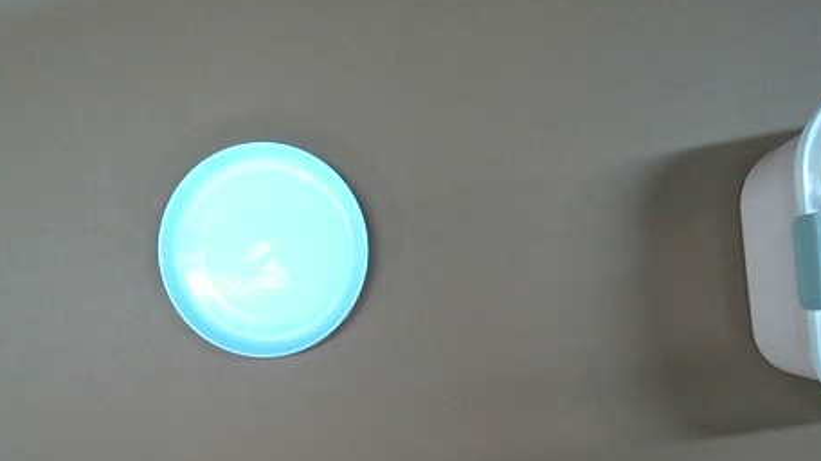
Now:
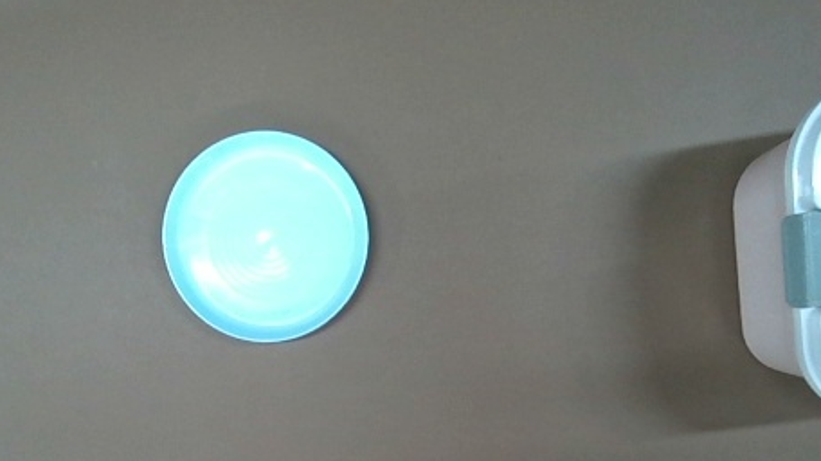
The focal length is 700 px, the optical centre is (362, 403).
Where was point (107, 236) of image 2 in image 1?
[102, 253]
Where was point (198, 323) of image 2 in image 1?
[197, 339]
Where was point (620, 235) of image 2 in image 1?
[625, 238]
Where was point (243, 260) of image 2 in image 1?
[241, 273]
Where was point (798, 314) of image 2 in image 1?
[812, 316]
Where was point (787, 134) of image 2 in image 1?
[795, 131]
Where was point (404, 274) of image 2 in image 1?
[405, 284]
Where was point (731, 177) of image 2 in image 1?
[737, 177]
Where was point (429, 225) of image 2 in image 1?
[430, 234]
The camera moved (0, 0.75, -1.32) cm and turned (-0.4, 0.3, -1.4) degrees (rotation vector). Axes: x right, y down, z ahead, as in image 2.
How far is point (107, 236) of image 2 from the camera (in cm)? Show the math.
Same point in image 1: (102, 253)
Lens distortion: small
Without the rotation = (102, 253) rotated by (0.4, -0.3, 1.4) degrees = (101, 241)
Shift in x = 101 - 107 = -6 px, too small to triangulate
Depth by eye ~ 64.6 cm
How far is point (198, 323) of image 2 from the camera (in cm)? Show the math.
Same point in image 1: (197, 339)
Lens distortion: small
Without the rotation = (197, 339) rotated by (0.4, -0.3, 1.4) degrees = (195, 330)
Shift in y = 330 - 323 = 7 px, too small to triangulate
Depth by eye ~ 65.4 cm
